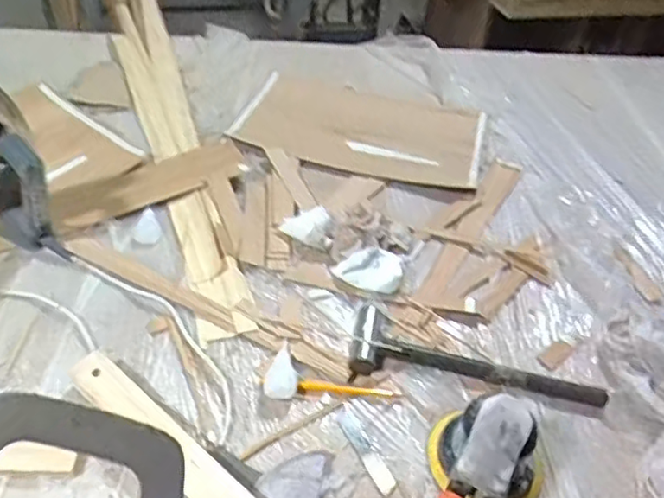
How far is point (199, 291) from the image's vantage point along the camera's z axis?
0.792 metres

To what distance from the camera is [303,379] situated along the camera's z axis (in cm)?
70.3

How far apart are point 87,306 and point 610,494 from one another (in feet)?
2.037

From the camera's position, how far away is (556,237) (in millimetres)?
901

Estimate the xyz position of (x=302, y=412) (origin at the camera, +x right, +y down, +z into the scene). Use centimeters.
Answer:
(-3.2, 17.8, 66.7)

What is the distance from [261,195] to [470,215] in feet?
1.068

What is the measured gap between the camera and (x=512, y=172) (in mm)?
1076

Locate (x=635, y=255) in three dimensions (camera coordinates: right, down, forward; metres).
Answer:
(0.441, 0.009, 0.895)

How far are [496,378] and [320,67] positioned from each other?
88.4cm

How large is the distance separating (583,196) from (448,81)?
49.8cm

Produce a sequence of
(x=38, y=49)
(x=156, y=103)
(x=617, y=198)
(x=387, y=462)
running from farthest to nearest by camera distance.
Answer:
(x=38, y=49), (x=156, y=103), (x=617, y=198), (x=387, y=462)

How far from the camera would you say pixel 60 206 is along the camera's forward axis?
2.925 ft

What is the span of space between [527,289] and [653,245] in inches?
9.74

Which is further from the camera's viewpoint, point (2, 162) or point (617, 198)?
point (617, 198)

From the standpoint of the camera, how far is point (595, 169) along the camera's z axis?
1112mm

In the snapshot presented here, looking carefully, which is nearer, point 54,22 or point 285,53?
point 285,53

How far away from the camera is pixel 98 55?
134.3cm

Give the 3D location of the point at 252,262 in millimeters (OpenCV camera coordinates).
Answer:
(-108, 18, 842)

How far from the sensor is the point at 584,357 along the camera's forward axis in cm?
74.9

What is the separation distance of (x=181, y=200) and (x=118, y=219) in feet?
0.316

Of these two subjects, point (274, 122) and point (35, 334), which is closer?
point (35, 334)

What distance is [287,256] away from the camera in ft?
2.807

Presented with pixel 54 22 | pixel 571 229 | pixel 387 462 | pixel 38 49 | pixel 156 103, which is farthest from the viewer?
pixel 54 22
